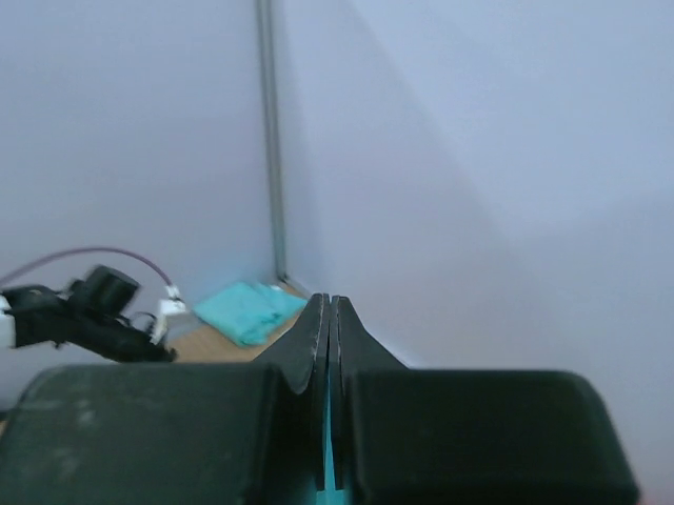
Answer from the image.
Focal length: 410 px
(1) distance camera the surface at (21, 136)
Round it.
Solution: 0.70 meters
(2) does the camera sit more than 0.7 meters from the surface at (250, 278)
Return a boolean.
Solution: true
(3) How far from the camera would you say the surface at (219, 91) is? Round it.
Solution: 0.89 meters
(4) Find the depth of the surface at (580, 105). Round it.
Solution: 0.51 meters
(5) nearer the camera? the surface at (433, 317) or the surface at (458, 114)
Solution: the surface at (458, 114)
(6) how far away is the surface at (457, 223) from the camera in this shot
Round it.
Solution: 0.71 meters
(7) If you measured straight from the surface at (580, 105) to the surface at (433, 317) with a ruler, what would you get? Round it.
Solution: 0.47 meters
